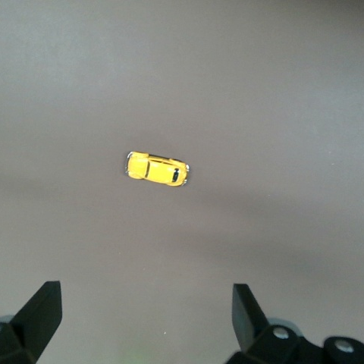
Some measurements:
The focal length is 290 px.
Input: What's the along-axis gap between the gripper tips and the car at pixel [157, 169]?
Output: 35.1 cm
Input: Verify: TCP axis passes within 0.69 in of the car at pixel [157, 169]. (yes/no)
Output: No
